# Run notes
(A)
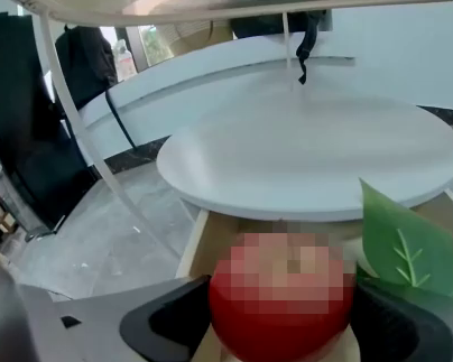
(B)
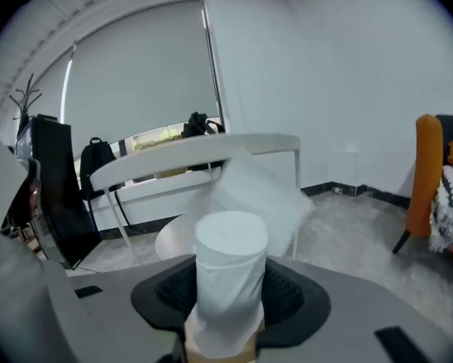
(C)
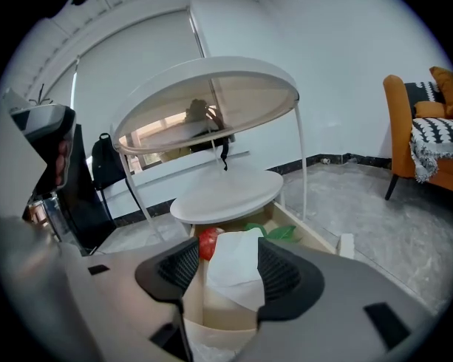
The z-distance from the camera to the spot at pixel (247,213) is 240 millimetres.
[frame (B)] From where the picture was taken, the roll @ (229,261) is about 72 millimetres away.
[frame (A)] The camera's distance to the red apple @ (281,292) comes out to 59 millimetres.
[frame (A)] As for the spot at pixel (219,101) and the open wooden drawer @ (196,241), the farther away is the spot at pixel (219,101).
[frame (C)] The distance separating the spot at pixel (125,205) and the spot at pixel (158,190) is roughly 368 millimetres.
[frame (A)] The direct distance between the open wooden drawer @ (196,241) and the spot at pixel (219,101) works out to 661 millimetres.
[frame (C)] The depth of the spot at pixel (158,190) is 824 millimetres.
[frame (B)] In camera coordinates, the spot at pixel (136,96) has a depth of 873 millimetres.
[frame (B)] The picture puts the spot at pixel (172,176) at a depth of 837 millimetres.
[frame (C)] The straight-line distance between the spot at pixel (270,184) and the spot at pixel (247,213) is 157 millimetres.
